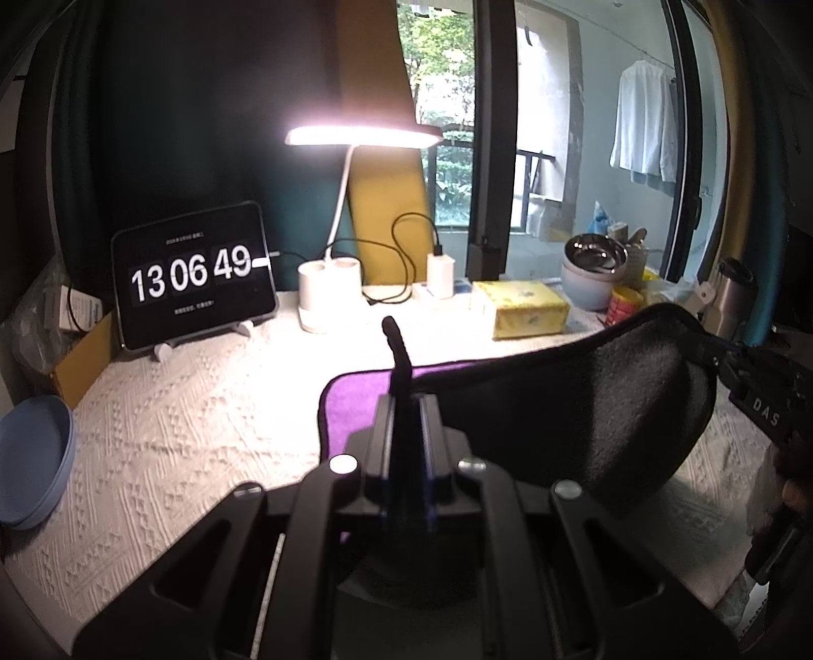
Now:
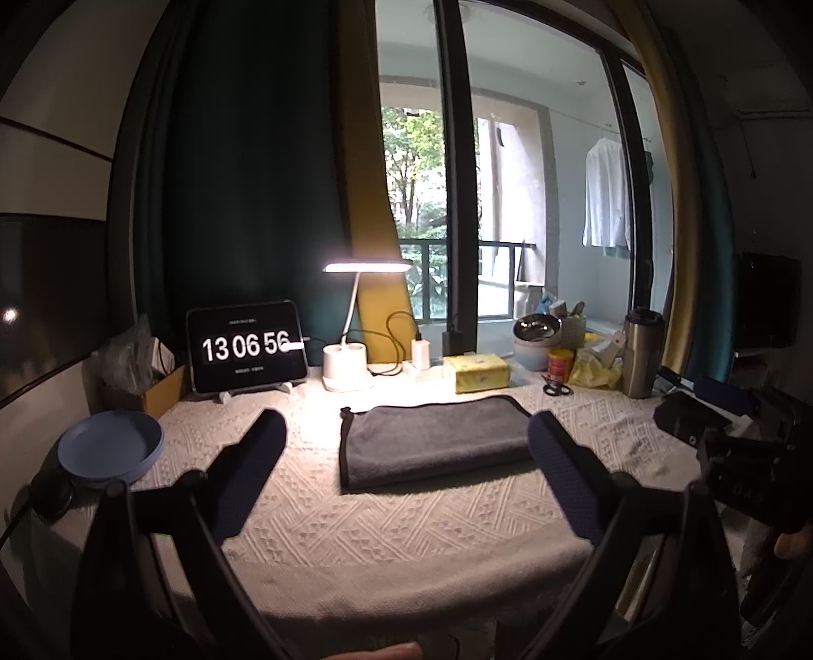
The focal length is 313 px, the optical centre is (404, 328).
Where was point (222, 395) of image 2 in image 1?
[158, 349]
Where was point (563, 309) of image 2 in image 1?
[624, 235]
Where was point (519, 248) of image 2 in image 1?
[536, 157]
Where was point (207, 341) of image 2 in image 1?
[137, 274]
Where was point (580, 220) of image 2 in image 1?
[608, 138]
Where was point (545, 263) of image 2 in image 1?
[564, 178]
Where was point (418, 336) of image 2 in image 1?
[438, 249]
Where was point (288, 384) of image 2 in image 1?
[248, 323]
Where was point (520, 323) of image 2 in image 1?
[573, 242]
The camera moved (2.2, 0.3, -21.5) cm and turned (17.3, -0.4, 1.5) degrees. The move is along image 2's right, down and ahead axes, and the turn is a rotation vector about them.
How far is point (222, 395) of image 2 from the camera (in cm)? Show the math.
Match in image 1: (158, 349)
Lens distortion: too large to triangulate
Depth ≈ 51.8 cm
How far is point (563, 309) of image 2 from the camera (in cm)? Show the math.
Match in image 1: (624, 235)
Lens distortion: too large to triangulate
Depth ≈ 71.1 cm
